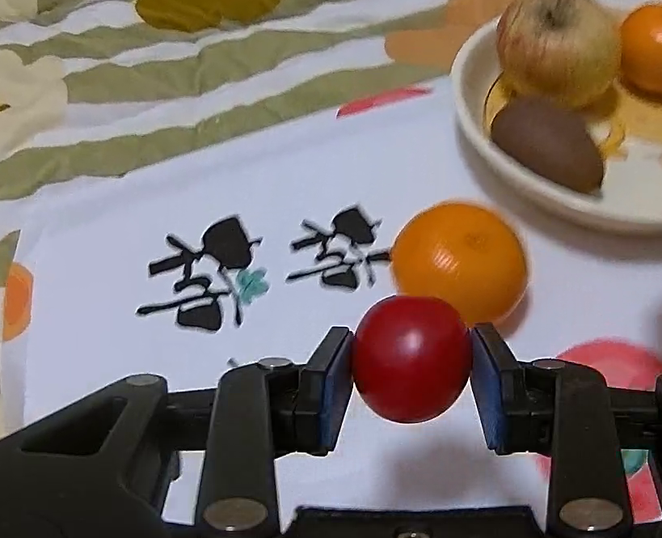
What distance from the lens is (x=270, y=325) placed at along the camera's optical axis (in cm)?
28.4

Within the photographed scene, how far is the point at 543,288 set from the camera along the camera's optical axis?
270 mm

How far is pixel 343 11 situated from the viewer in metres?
0.760

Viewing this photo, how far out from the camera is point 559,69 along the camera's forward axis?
290 mm

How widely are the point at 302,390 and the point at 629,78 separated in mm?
330

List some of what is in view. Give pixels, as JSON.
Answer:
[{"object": "bowl", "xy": [478, 120]}]

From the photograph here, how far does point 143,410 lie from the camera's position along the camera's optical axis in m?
0.096

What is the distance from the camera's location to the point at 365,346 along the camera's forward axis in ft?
0.468

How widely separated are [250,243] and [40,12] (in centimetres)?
95.2

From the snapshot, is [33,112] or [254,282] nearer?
[254,282]

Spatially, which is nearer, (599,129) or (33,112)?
(599,129)

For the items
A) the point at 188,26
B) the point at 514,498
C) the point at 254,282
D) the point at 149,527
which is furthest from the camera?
the point at 188,26

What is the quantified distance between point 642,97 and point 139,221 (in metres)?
0.315

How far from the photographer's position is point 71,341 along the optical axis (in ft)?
0.963

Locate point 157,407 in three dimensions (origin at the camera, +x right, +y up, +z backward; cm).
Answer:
(-3.0, -2.4, -10.0)

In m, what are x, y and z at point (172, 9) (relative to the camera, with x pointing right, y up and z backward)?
(-0.249, 0.381, -0.828)

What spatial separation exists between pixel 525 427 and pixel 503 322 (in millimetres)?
165

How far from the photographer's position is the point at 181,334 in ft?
0.943
